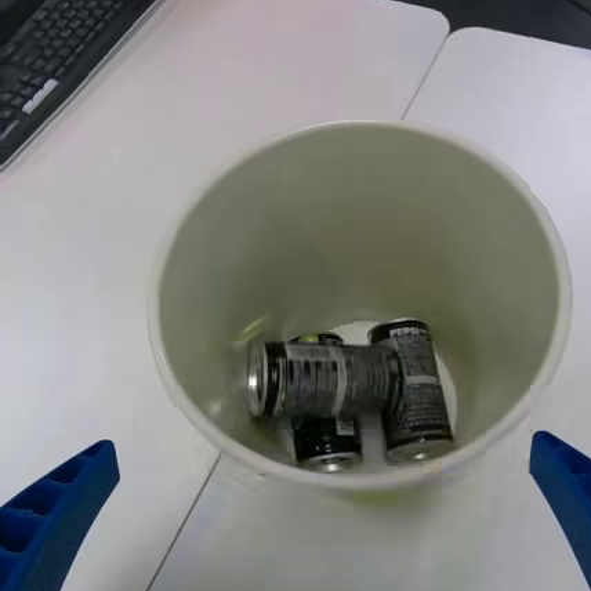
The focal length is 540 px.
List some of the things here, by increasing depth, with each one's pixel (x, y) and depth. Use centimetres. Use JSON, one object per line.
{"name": "black soda can", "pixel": [303, 379], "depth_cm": 36.2}
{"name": "white plastic container", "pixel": [319, 227], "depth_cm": 37.8}
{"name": "black soda can", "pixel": [321, 445], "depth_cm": 38.2}
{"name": "black soda can", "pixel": [419, 428], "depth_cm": 38.4}

